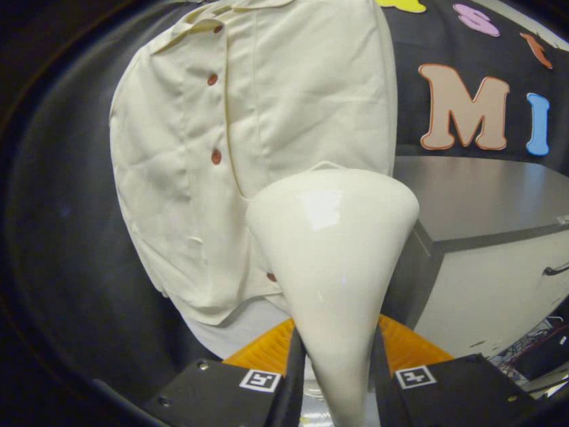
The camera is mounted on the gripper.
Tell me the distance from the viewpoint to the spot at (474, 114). 346 mm.
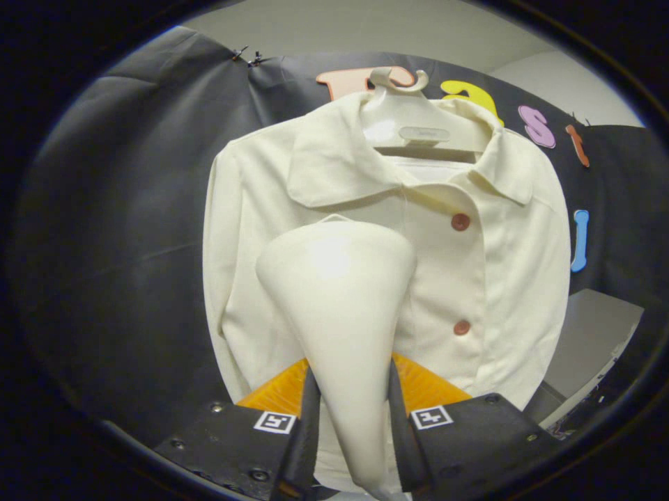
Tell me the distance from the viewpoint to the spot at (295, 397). 82 mm.
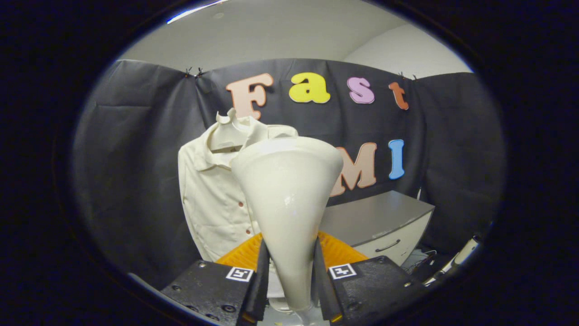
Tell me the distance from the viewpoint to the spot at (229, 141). 344 mm.
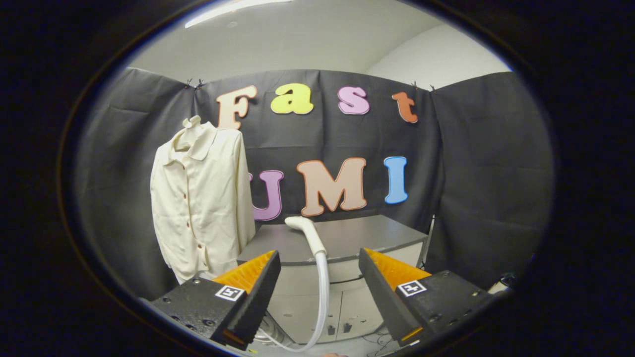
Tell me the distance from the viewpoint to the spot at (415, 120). 829 mm.
